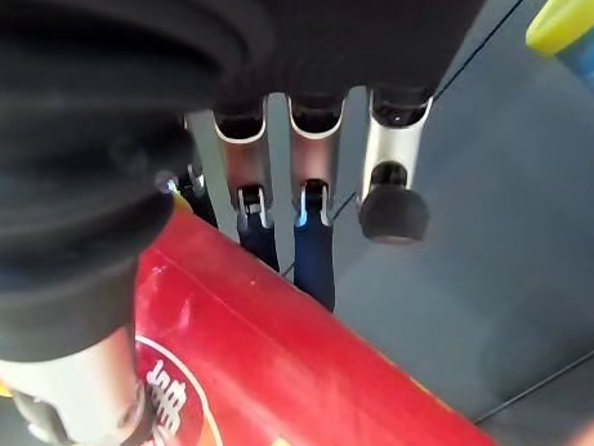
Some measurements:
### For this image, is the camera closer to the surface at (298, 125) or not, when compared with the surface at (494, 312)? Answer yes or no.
yes

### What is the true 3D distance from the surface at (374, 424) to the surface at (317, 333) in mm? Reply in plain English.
Estimated: 29 mm.

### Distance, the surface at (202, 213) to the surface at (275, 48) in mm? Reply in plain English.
Roughly 113 mm in a straight line.

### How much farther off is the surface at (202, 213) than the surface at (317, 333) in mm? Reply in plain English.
Roughly 43 mm.

